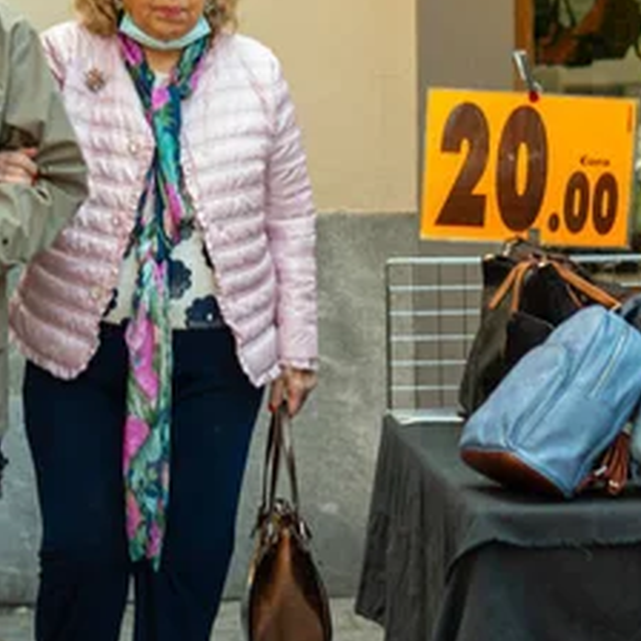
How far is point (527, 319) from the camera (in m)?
4.00
